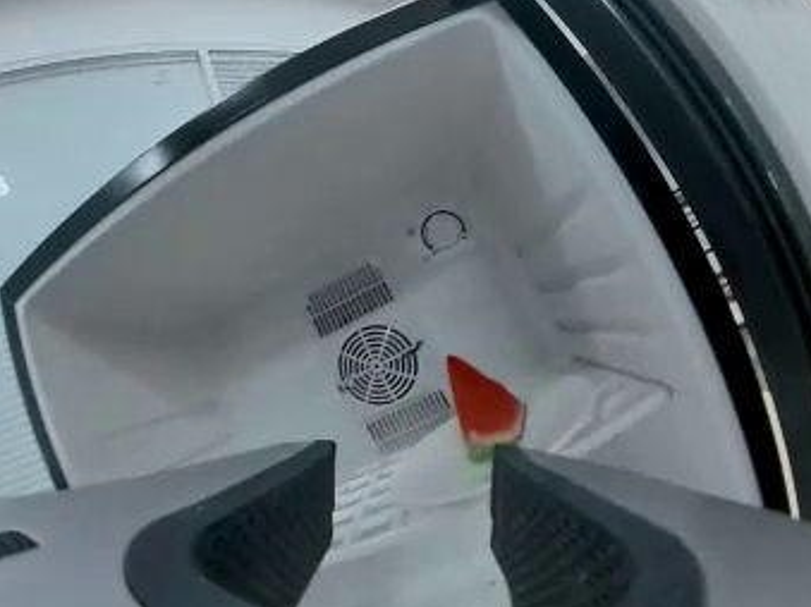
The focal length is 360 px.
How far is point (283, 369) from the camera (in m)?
0.37
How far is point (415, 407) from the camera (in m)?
0.35
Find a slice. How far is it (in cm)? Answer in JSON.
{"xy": [482, 407], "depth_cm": 21.8}
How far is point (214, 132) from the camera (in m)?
0.17
